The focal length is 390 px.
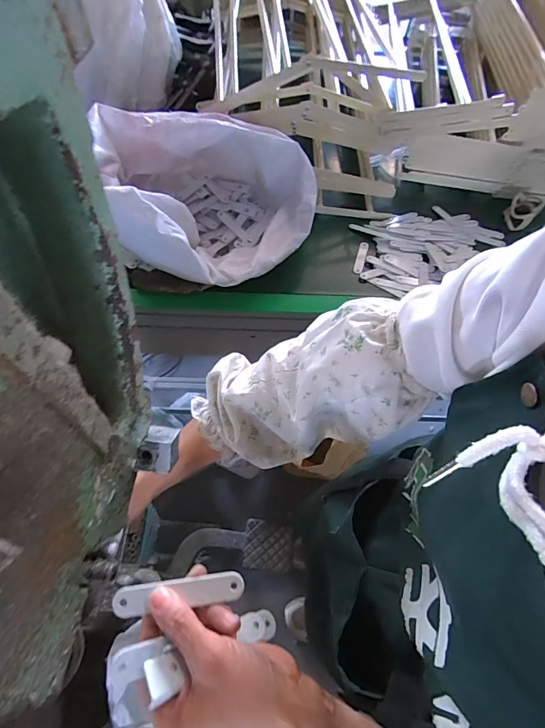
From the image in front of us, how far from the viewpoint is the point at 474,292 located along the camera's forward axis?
237mm

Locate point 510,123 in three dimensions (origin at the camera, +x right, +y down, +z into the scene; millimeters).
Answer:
(455, -459, 755)

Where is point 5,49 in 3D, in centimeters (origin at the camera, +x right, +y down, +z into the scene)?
(-6.4, -7.6, 9.5)

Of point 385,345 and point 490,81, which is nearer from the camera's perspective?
point 385,345

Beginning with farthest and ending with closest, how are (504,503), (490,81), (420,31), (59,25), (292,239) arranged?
(490,81), (420,31), (292,239), (504,503), (59,25)

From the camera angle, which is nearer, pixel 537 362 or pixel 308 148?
pixel 537 362

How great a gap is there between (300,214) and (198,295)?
0.249 metres

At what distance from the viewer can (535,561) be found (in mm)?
148

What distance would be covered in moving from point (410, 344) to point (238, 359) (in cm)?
20.5

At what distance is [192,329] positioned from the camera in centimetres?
78.9

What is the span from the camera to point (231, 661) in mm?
246

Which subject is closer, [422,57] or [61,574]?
[61,574]

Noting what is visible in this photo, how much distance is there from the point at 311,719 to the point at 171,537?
3.492ft

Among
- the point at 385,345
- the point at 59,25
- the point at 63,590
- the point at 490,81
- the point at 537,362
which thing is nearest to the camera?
the point at 59,25

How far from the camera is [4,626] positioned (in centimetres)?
10.5

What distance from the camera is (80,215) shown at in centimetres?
14.4

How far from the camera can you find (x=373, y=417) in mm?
316

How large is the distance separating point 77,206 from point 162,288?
1.969ft

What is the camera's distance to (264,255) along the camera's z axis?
67.5 cm

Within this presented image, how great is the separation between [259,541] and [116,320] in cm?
113.4

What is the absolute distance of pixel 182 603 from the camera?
0.880ft

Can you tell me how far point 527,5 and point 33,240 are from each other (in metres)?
1.493

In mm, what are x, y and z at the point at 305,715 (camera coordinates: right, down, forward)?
(20, 213, 239)
